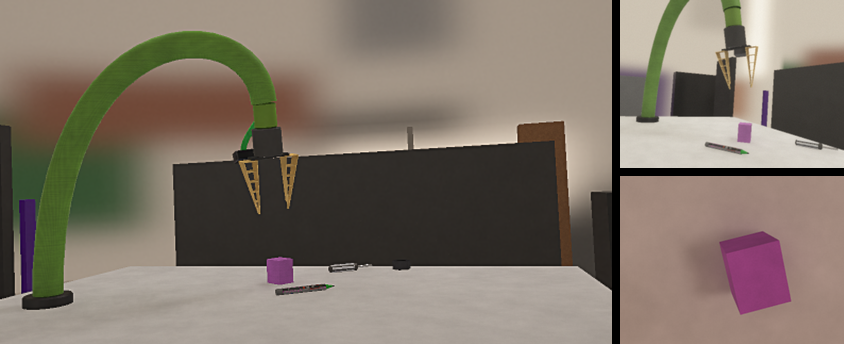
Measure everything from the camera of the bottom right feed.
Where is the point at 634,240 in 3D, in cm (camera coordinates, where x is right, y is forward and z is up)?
(-7.8, 26.5, 1.6)

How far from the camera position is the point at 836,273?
0.962ft

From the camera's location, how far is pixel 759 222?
0.275 meters

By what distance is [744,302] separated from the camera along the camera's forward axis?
0.763ft

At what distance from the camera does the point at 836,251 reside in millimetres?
289

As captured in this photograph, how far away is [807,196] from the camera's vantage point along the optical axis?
0.904ft

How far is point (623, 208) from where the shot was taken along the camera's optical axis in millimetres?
258

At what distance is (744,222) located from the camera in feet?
0.897

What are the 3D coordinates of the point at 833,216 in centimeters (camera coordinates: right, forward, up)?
(8.7, 28.2, 3.7)

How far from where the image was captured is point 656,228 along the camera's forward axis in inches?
10.43

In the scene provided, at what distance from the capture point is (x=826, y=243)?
28.6cm
